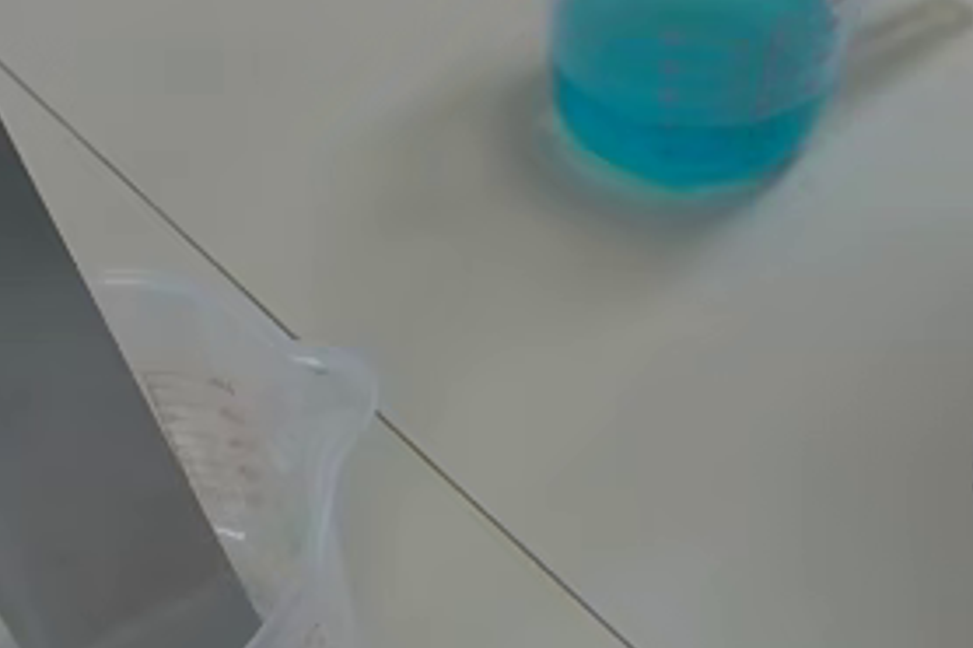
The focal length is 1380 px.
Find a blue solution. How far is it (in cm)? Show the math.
Location: (694, 71)
Endpoints: (554, 64), (830, 82)
Apparent span = sqrt((830 - 554)^2 + (82 - 64)^2) = 277 px
Actual span ≈ 7.1 cm
Distance from the camera = focal length * actual span / apparent span = 1380 * 7.1 / 277 = 35.4 cm
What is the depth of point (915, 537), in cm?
30.1
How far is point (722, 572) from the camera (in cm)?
30.1
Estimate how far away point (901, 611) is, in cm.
29.1
